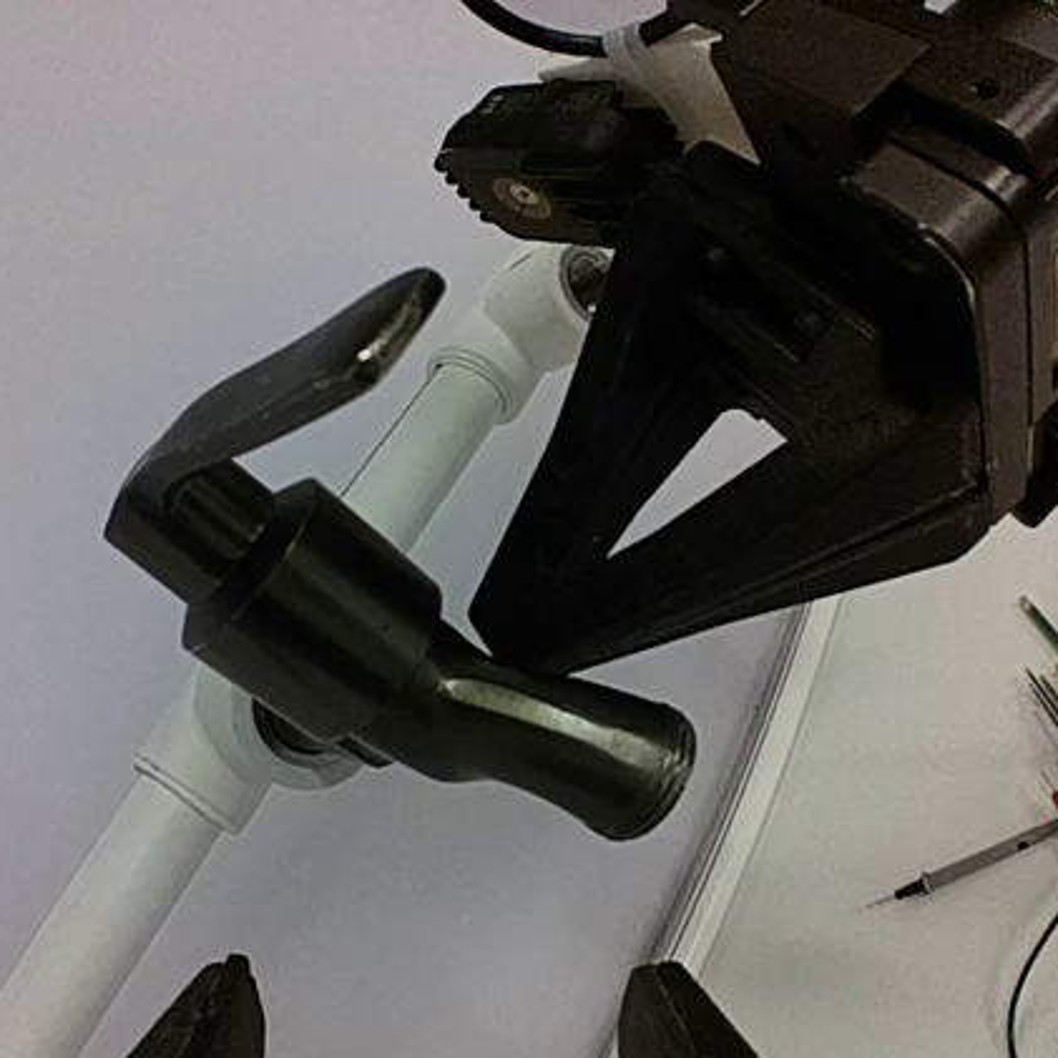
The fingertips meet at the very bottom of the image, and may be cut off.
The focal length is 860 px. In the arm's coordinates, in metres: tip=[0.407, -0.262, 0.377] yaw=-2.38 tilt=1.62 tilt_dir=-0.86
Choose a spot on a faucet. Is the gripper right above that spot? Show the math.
Faucet: at (345, 621)
Spot straight below the gripper: below the image
Offset right in the image: about 0.016 m
Offset up in the image: about 0.037 m
Image right, in the arm's axes = (cos(yaw), sin(yaw)) = (cos(-2.38), sin(-2.38)) = (-0.724, -0.690)
Image up, in the arm's axes = (-sin(yaw), cos(yaw)) = (0.690, -0.724)
Move = offset right * image right + offset up * image up = 0.016 * (-0.724, -0.690) + 0.037 * (0.690, -0.724) = (0.014, -0.038) m
Target = tip + move = (0.407, -0.262) + (0.014, -0.038) = (0.421, -0.300) m
Length of the move = sqrt(0.014^2 + (-0.038)^2) = 0.040 m
Lined up (within 0.02 m)? 0.040 >= 0.02, so no
